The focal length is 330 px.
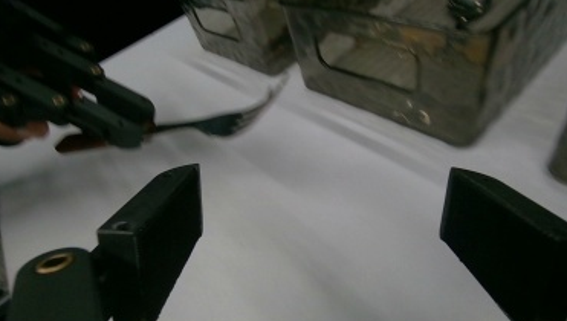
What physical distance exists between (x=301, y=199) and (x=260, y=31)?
162mm

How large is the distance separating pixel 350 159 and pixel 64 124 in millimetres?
177

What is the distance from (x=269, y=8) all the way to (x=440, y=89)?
166 millimetres

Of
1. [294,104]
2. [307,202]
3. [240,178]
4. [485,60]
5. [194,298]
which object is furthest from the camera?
[294,104]

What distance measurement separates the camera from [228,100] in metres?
0.317

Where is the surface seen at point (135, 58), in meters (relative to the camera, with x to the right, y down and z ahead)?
(-0.205, -0.141, 0.460)

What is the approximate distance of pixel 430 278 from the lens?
15.4 centimetres

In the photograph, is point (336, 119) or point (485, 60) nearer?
point (485, 60)

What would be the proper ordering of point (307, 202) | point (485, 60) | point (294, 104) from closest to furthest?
1. point (485, 60)
2. point (307, 202)
3. point (294, 104)

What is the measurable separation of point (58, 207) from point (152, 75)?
19.2 centimetres

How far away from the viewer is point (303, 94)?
0.287 meters

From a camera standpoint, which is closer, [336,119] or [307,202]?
[307,202]

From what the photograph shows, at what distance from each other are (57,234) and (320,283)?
0.210 meters

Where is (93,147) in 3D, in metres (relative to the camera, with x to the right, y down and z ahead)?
(-0.137, -0.009, 0.241)

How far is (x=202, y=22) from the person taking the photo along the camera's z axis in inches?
14.31

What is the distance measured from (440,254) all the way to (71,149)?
0.819 feet

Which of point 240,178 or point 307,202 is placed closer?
point 307,202

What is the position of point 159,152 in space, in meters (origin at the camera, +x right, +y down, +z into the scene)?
(-0.108, -0.007, 0.291)

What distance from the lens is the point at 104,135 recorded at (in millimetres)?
205

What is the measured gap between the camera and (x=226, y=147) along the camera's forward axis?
0.879 ft

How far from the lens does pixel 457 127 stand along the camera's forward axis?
0.192 m

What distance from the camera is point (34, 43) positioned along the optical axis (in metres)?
0.209

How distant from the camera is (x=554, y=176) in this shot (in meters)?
0.170
